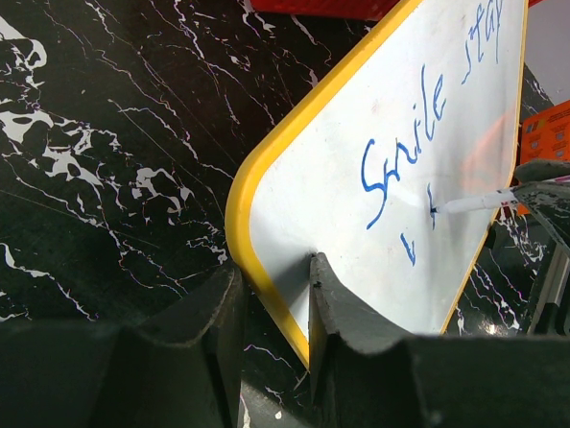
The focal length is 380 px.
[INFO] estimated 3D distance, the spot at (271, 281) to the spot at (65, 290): 6.4 inches.
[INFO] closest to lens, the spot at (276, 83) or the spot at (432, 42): The spot at (432, 42).
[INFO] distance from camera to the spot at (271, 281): 5.0 inches.
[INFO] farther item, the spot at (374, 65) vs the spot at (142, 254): The spot at (142, 254).
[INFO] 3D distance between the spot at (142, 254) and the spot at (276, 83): 7.5 inches.
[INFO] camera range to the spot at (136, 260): 9.8 inches.
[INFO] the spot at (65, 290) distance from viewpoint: 8.8 inches.
